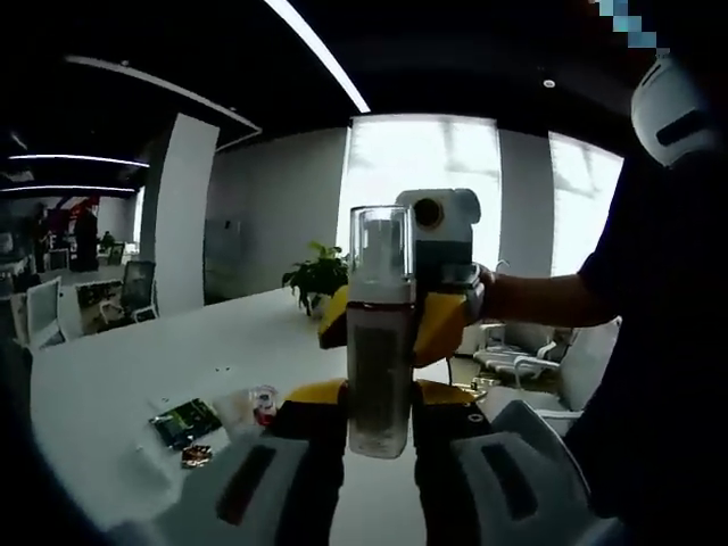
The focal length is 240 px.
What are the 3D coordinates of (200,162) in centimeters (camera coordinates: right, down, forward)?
(-207.7, -137.3, 219.9)

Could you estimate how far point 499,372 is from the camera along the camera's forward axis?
1320mm

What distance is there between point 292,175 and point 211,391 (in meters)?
2.853

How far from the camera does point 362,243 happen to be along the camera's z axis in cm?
9.9

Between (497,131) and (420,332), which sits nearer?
(420,332)

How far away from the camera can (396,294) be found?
9.5 cm

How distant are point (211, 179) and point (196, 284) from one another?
1980mm

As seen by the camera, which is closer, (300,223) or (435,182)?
(435,182)

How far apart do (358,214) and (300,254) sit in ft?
9.298

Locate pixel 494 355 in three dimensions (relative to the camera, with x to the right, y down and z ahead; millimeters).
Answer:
(935, 614, 1535)

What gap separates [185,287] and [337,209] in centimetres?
210.9

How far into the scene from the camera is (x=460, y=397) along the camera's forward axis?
0.086 meters

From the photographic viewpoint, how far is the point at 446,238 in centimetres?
19.3

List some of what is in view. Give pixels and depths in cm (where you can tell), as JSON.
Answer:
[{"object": "white tabletop", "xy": [125, 387]}, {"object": "dark green packet", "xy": [184, 422]}, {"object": "see-through cap", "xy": [381, 245]}, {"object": "small red-and-white jar", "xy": [264, 402], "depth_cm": 27.9}]

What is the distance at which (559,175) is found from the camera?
6.172ft

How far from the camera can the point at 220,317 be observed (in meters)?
0.941

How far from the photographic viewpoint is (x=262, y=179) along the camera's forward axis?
9.568 feet

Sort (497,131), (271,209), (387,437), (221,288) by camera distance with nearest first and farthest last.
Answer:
1. (387,437)
2. (497,131)
3. (271,209)
4. (221,288)
